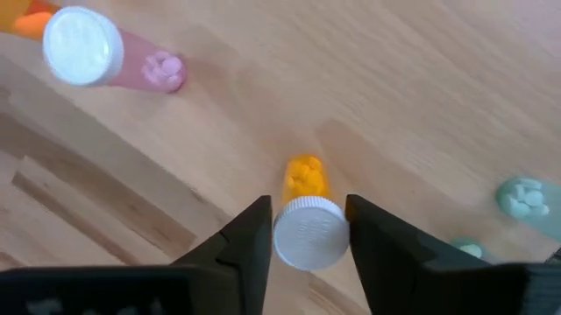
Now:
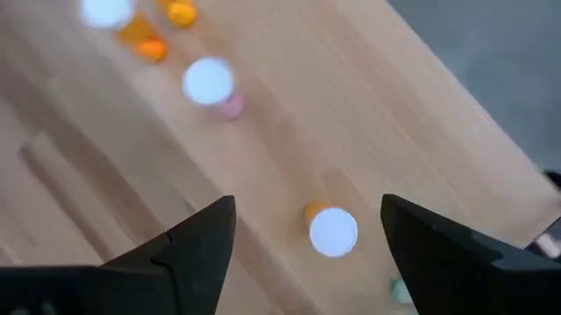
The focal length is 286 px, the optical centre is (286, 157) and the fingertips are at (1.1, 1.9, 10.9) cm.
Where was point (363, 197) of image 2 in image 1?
[375, 148]
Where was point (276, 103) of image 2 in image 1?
[229, 51]
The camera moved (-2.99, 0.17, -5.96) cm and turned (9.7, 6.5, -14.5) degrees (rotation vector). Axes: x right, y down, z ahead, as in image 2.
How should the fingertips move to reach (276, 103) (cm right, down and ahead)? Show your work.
Match in image 1: (229, 51)
Lens distortion: small
Without the rotation = (229, 51) rotated by (-9.7, -6.5, 14.5) degrees = (220, 87)
Disparity in x = 220 - 276 = -56 px
Pixels from centre = 220 - 286 = -66 px
Depth = (focal length * move right - pixels from centre * move ahead) / disparity = (286 * (-2.99) - (-66) * (-5.96)) / (-56) = (-855.14 - 393.36) / (-56) = -1248.5 / (-56) = 22.3 cm
Right of the camera = (x - centre x) * depth / focal length = (276 - 286) * 22.3 / 286 = -0.8 cm
Down from the camera = (y - centre y) * depth / focal length = (103 - 157) * 22.3 / 286 = -4.2 cm
Offset = (right, down, depth) - fingertips = (-0.8, -4.2, 22.3) - (1.1, 1.9, 10.9) = (-1.9, -6.1, 11.4) cm
Between the fingers? no
